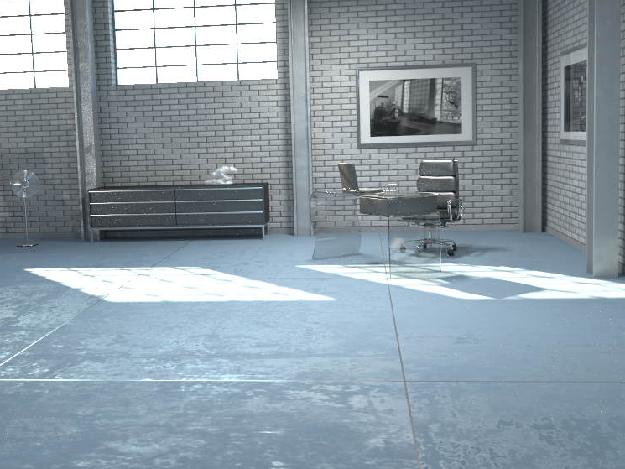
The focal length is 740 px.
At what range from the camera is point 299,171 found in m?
9.43

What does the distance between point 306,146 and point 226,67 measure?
1562 millimetres

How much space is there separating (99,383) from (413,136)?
632cm

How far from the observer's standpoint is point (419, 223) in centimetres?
674

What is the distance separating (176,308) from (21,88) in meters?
5.68

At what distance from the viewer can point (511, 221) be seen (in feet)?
31.3

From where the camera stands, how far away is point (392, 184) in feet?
31.4

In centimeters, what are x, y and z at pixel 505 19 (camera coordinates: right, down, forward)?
(239, -266, 921)

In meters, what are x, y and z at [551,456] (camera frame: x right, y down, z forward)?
(0.95, 0.88, 3.03)

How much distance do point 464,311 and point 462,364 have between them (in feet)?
4.03

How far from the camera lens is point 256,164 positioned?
380 inches

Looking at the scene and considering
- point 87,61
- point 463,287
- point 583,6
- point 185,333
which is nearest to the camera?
point 185,333

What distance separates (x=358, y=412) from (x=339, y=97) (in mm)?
6482

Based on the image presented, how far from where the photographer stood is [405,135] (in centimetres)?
947

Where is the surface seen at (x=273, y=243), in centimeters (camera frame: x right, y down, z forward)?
(-47, 11, 891)

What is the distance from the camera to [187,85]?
31.4 feet

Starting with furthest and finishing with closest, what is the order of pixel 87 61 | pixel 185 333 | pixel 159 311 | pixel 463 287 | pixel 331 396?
pixel 87 61
pixel 463 287
pixel 159 311
pixel 185 333
pixel 331 396

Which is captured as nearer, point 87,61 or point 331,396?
point 331,396

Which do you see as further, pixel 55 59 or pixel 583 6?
pixel 55 59

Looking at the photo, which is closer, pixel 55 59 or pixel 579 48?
pixel 579 48

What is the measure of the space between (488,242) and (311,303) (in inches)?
136

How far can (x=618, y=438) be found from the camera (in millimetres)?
3192

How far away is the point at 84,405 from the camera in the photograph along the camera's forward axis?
368 centimetres
